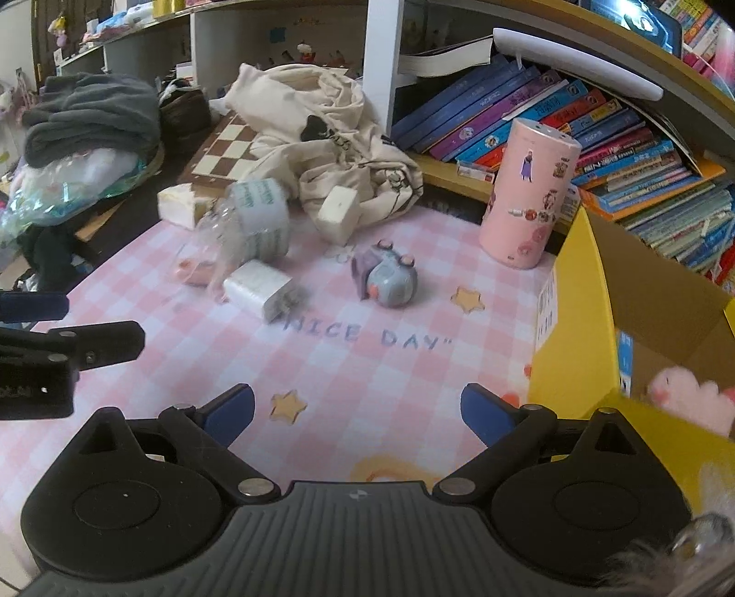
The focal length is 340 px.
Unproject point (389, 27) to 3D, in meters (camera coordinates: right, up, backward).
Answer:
(0.042, 0.336, -0.312)

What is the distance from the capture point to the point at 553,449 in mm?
72

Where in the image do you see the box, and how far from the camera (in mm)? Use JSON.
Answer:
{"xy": [578, 321], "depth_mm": 200}

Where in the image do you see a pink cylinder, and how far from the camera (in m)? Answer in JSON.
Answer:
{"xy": [528, 192], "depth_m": 0.313}

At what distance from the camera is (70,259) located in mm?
355

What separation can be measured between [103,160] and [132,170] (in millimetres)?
58

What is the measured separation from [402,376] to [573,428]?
0.192 metres

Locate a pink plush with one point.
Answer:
[688, 400]

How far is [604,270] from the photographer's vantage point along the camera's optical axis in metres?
0.278

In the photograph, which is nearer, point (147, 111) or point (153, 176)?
point (147, 111)

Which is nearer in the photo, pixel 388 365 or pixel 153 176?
pixel 388 365

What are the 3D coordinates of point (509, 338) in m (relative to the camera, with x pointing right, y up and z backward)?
(0.145, -0.030, -0.299)

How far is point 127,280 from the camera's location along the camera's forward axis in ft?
1.041

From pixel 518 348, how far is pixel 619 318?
0.144m

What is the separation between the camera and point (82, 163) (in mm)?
314

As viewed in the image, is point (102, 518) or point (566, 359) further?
point (566, 359)

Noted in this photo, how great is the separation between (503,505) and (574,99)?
511 mm

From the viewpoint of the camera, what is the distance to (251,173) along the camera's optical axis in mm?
338

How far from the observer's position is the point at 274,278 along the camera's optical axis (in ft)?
0.956

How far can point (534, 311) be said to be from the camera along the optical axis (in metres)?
0.329
